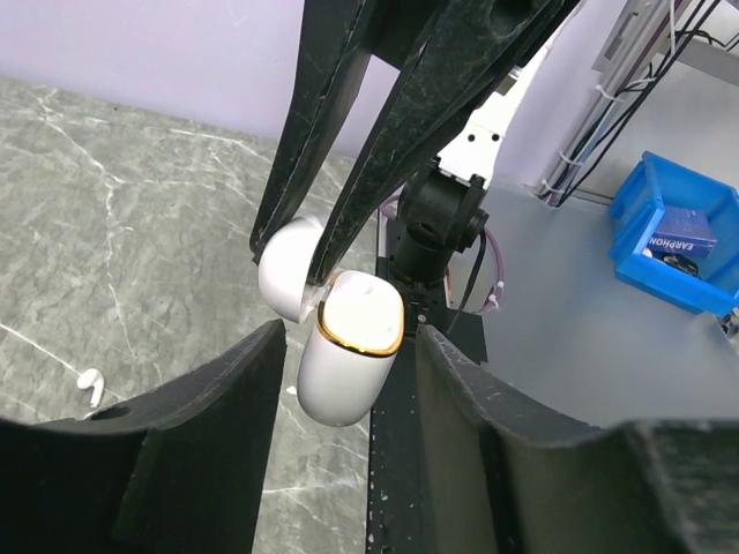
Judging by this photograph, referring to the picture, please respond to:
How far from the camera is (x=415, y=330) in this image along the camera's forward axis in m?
0.48

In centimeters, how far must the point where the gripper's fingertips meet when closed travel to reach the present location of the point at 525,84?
33.6

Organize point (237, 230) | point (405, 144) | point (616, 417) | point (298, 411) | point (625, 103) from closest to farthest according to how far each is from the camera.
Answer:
point (405, 144) → point (298, 411) → point (616, 417) → point (237, 230) → point (625, 103)

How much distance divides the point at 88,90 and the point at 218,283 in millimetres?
465

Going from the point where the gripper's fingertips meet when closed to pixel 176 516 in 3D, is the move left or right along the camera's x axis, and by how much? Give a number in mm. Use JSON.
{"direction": "left", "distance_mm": 23}

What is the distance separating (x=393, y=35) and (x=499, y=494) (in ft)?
0.43

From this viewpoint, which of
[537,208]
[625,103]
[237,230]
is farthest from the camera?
[537,208]

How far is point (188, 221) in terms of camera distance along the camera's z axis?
524 mm

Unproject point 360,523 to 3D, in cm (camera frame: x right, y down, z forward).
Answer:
(-0.5, 18.5, 34.0)

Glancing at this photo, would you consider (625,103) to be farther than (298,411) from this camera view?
Yes

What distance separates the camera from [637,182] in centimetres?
70.7

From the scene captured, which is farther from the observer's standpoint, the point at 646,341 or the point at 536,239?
the point at 536,239

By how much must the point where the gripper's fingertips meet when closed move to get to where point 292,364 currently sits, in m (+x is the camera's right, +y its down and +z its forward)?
(-0.065, 0.061, 0.275)

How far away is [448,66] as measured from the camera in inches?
3.67

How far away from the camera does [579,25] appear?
0.62 metres

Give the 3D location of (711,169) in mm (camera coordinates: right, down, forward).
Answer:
(588, -190, 764)

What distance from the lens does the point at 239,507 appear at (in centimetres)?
9.9

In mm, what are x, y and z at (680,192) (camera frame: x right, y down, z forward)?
(514, -144, 735)

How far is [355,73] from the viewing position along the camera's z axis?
115 millimetres

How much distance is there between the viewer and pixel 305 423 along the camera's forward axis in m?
0.39

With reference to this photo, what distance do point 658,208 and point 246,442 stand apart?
652 millimetres

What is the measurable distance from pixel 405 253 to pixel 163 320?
25.7 cm

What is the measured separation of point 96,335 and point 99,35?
49.1 centimetres

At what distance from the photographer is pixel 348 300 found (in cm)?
11.4

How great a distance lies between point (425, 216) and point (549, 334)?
0.732ft

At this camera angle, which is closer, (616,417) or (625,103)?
(616,417)

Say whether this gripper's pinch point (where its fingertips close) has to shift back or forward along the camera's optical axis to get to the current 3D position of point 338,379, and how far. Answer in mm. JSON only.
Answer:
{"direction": "back", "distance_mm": 45}
